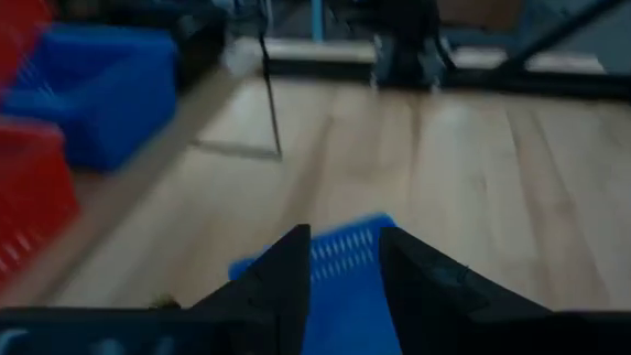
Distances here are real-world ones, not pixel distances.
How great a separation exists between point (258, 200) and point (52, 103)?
256mm

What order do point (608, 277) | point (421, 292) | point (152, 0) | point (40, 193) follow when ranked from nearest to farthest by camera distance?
point (421, 292)
point (40, 193)
point (608, 277)
point (152, 0)

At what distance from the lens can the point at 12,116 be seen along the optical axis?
0.743 ft

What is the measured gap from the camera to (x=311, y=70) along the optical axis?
706 millimetres

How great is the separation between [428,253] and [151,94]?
258 millimetres

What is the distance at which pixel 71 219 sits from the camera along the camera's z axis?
0.744ft

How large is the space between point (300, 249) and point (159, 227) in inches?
15.00

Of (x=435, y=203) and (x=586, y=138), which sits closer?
(x=435, y=203)

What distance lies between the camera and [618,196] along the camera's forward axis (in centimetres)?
41.6

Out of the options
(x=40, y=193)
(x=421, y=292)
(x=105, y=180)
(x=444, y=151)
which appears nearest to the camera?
(x=421, y=292)

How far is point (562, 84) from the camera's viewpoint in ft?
1.982

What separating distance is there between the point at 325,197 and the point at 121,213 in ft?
0.828

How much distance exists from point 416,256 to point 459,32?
97.12 inches

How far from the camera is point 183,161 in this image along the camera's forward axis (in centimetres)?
52.0

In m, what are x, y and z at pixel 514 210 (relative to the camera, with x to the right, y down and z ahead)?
(0.232, 0.038, 0.410)

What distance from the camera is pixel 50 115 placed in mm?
221

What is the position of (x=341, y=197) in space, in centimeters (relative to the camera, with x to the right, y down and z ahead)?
(3.3, 2.5, 44.1)

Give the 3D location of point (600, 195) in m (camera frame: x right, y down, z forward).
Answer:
(0.342, 0.022, 0.419)

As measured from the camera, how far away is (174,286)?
35.5cm

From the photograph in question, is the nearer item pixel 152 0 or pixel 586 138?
pixel 152 0

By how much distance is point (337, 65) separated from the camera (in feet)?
2.351

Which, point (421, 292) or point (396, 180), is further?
point (396, 180)

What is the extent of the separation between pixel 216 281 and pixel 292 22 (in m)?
3.351
